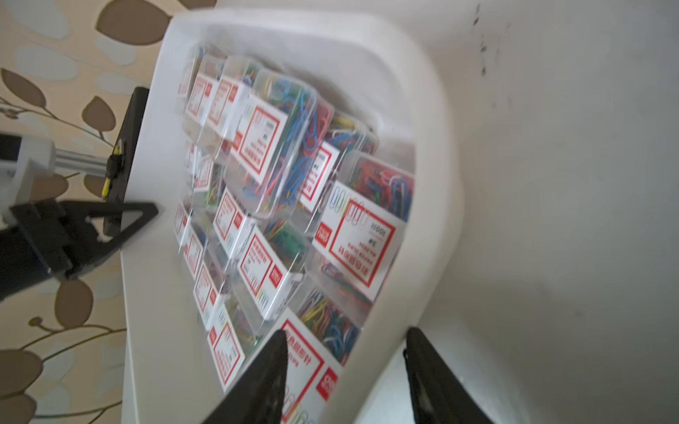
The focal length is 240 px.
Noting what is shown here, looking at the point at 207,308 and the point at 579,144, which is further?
the point at 207,308

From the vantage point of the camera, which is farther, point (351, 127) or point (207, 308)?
point (207, 308)

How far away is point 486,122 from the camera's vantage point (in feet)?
0.350

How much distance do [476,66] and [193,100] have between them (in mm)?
283

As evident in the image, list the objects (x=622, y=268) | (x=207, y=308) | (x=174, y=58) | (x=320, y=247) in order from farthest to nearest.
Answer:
(x=174, y=58)
(x=207, y=308)
(x=320, y=247)
(x=622, y=268)

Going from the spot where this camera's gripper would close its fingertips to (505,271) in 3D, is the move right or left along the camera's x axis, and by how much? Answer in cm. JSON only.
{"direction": "right", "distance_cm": 6.4}

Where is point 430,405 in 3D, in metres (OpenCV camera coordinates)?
(0.027, 0.058, 0.075)

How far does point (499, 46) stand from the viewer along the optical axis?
107mm

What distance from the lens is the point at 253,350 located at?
0.567 feet

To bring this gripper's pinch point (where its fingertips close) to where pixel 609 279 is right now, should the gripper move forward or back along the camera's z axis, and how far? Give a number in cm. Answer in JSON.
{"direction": "back", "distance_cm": 1.7}

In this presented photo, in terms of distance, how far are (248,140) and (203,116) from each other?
0.103 meters

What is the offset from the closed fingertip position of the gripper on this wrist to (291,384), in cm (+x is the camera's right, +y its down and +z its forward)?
(-2.9, 3.7, 3.2)

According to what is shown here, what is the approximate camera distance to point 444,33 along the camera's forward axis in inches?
4.91

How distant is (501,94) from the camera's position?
0.104 metres

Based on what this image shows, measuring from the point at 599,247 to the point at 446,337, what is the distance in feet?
0.210

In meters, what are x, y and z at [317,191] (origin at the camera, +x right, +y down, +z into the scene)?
(-0.017, -0.009, 0.148)

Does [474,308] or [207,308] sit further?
[207,308]

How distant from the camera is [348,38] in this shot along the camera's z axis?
9.7cm

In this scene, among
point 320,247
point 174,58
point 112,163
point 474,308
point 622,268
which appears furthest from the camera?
point 112,163

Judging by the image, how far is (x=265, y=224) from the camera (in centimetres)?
17.4

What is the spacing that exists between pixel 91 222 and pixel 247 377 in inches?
13.29

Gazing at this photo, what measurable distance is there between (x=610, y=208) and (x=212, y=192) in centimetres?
28.2

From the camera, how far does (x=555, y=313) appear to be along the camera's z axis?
85 millimetres

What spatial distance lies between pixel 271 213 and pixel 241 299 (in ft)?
0.250

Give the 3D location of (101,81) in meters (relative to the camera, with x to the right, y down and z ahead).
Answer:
(-0.489, -0.237, 0.476)

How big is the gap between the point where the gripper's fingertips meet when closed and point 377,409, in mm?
58

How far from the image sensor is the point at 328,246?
0.136 meters
